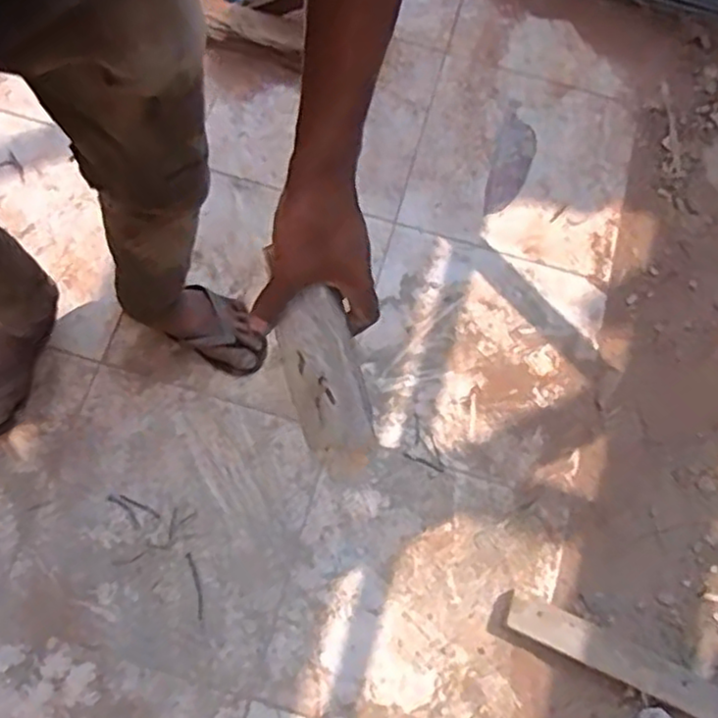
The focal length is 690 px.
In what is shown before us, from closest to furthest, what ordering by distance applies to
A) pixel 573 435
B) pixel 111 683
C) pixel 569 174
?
pixel 111 683, pixel 573 435, pixel 569 174

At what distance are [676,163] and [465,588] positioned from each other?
86.2cm

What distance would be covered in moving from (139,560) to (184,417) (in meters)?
0.223

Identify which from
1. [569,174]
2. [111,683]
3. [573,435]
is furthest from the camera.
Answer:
[569,174]

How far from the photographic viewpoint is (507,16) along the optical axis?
1.330 metres

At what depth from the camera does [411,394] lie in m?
1.142

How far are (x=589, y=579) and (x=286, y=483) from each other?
1.595ft

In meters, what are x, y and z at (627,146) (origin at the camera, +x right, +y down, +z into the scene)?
(0.504, -0.399, 1.290)

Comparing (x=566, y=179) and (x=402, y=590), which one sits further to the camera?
(x=566, y=179)

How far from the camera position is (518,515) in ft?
3.630

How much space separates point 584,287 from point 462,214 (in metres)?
0.247

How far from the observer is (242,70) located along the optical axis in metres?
1.263

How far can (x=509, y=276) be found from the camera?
1208mm

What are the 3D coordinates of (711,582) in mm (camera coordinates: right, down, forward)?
(542, 342, 1098)

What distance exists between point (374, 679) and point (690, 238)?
0.919 metres

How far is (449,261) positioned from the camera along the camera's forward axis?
3.953 ft

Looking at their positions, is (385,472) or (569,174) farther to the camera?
(569,174)

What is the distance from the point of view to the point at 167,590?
104.6 cm

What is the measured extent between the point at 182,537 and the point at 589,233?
0.861 metres

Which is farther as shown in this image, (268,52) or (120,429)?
(268,52)

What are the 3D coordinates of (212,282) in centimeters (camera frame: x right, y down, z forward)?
(-25.1, -13.1, 117.7)

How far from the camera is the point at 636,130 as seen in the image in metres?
1.299

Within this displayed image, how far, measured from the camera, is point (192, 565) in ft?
3.471
